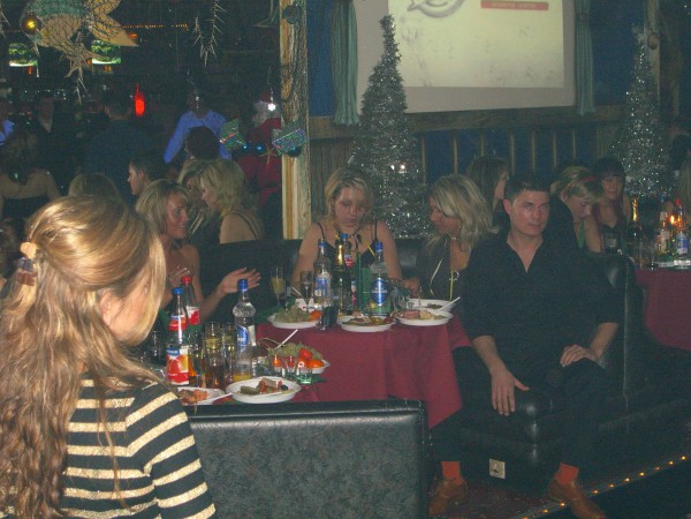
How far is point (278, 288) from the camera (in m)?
5.420
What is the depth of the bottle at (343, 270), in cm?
533.4
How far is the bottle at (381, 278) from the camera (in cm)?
531.6
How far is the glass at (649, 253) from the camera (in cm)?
639.8
